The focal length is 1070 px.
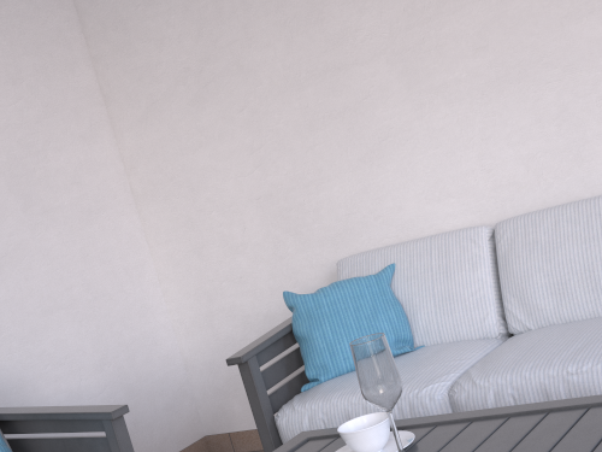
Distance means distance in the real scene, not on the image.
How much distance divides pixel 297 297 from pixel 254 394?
397 millimetres

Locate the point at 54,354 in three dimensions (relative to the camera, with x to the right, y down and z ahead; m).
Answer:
(-0.99, 0.52, 4.30)

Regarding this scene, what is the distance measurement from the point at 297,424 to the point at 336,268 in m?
0.93

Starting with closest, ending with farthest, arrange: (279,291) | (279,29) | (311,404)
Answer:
(311,404), (279,29), (279,291)

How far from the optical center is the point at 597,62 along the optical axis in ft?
11.7

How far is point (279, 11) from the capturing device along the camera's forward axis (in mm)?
4199

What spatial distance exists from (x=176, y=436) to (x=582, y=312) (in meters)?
2.05

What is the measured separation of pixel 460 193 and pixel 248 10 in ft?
3.76

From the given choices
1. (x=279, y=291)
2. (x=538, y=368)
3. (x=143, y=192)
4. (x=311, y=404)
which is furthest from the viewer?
(x=143, y=192)

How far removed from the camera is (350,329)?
12.2 feet

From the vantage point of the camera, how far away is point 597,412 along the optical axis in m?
2.26

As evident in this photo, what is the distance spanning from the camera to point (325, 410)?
3.47 m

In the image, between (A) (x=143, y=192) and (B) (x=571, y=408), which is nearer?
(B) (x=571, y=408)

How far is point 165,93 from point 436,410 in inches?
79.8

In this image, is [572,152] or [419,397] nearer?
[419,397]

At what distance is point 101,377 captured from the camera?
4466 millimetres

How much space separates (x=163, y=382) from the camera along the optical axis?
4743mm

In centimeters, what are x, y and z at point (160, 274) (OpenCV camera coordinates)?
(-64, 22, 484)

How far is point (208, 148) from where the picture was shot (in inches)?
179

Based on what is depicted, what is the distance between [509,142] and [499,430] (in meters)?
1.66

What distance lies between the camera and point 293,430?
355cm

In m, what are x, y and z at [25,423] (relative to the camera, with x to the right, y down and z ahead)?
(-0.93, 0.67, 3.64)
